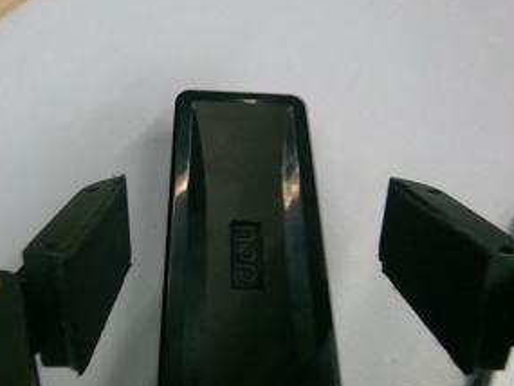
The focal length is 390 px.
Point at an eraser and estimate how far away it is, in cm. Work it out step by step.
Location: (246, 251)
Endpoints: (168, 243), (321, 243)
Span in pixels = 321 − 168 = 153 px
True span ≈ 4.1 cm
Depth = focal length × true span / span in pixels = 390 × 4.1 / 153 = 10.5 cm
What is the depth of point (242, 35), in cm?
20.1
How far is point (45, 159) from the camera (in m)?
0.160
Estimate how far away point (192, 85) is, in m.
0.183
